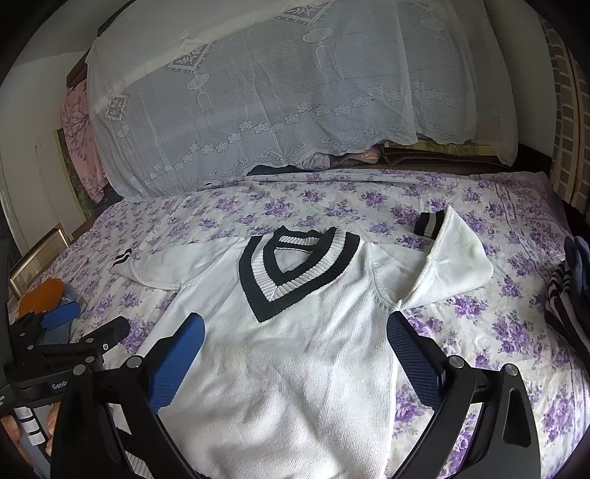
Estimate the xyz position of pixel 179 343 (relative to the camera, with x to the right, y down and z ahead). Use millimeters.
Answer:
(-52, 41, 84)

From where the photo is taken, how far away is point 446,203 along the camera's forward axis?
42.6 centimetres

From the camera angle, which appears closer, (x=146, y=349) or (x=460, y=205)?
(x=146, y=349)

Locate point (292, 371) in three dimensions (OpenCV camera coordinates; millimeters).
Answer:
(-4, 114, 193)

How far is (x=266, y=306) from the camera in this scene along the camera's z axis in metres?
0.297

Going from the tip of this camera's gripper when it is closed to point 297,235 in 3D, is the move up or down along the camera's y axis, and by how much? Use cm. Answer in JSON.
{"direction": "up", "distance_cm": 6.6}

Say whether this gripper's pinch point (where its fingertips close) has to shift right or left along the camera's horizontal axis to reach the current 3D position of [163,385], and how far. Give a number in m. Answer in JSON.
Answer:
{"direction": "left", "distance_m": 0.052}

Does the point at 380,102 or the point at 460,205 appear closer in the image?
the point at 460,205

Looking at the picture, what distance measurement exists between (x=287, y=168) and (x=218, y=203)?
0.903 ft

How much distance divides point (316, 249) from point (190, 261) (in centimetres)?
25.6

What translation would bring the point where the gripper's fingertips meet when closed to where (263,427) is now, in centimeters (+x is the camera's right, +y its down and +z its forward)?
(-3.3, 12.8, 3.3)

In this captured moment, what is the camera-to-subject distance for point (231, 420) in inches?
6.66

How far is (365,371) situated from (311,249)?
24.0cm

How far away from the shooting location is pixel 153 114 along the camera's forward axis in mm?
657

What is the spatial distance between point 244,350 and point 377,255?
0.248 meters

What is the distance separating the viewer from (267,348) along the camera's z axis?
0.746ft

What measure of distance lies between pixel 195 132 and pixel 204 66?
267 mm

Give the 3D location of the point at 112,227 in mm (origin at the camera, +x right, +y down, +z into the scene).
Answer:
(-793, -99, 733)

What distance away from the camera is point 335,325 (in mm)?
254

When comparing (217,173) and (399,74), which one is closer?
(399,74)

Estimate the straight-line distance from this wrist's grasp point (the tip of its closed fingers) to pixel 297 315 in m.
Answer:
0.154

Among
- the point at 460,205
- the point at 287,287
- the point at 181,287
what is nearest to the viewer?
the point at 287,287

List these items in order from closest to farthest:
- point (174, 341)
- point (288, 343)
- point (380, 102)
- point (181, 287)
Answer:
1. point (174, 341)
2. point (288, 343)
3. point (181, 287)
4. point (380, 102)

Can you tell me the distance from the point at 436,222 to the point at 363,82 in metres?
0.462

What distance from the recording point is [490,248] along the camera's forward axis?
304mm

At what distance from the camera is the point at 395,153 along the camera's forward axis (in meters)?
0.619

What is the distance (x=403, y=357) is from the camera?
0.296 ft
